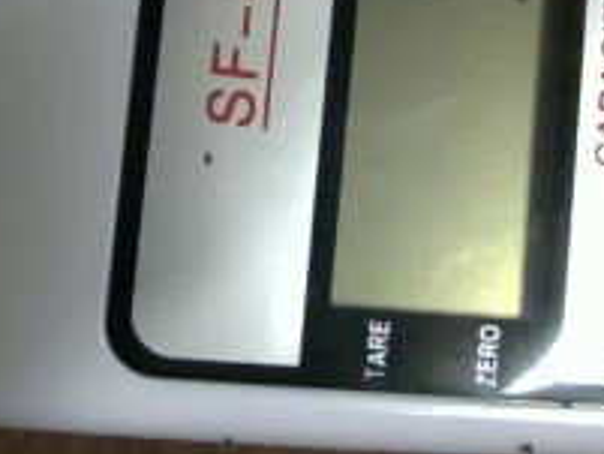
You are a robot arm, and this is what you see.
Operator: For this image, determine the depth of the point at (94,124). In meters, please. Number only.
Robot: 0.092
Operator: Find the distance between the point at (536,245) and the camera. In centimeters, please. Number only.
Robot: 9.3
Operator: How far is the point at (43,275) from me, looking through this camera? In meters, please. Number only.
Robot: 0.091
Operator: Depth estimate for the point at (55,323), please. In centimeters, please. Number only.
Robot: 9.1
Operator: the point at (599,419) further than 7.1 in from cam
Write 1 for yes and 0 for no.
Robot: 0
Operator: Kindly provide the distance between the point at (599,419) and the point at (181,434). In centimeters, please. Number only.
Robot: 3.9
